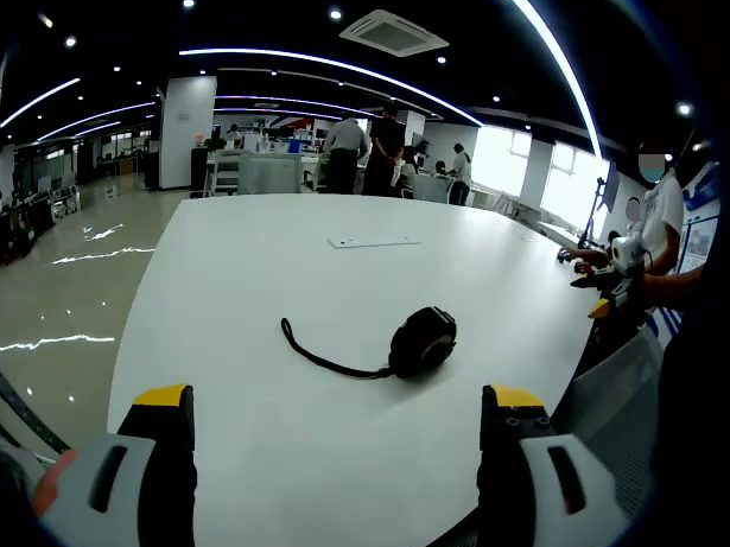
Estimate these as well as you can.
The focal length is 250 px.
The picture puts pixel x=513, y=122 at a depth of 4.587 m.
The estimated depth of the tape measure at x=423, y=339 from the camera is 0.277 m.
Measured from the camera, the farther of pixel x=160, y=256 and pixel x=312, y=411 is pixel x=160, y=256.
